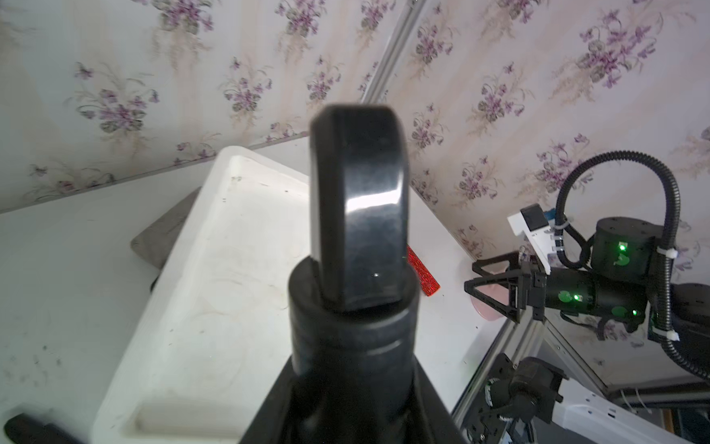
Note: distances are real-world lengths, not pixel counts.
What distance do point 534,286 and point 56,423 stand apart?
0.645 metres

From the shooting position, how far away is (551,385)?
1.585ft

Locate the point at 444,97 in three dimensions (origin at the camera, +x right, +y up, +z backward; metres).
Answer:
(0.255, 0.332, -0.764)

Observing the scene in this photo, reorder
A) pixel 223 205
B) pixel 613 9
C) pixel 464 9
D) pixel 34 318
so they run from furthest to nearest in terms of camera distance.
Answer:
1. pixel 464 9
2. pixel 613 9
3. pixel 34 318
4. pixel 223 205

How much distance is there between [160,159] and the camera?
1.890ft

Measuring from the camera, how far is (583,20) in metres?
0.526

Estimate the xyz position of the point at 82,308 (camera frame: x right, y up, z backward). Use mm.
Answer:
(-410, -122, -409)

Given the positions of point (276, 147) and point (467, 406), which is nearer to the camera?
point (467, 406)

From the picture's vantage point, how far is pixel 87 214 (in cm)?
47.3

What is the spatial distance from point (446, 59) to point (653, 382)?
90.9cm

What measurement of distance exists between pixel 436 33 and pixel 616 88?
417mm

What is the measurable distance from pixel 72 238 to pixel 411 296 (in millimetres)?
615

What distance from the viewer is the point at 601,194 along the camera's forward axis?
60.8 cm

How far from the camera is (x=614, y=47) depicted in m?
0.512

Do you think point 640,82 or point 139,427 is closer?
point 139,427

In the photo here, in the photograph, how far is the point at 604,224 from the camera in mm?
351

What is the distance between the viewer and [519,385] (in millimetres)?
504

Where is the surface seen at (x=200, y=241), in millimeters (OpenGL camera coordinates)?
(-144, -17, -252)

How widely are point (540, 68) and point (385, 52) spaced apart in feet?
1.362

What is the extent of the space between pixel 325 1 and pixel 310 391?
69.1 centimetres

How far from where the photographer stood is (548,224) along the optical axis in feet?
1.271

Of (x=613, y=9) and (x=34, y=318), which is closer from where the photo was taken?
(x=34, y=318)

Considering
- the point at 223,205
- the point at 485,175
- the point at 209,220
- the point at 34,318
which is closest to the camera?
the point at 209,220
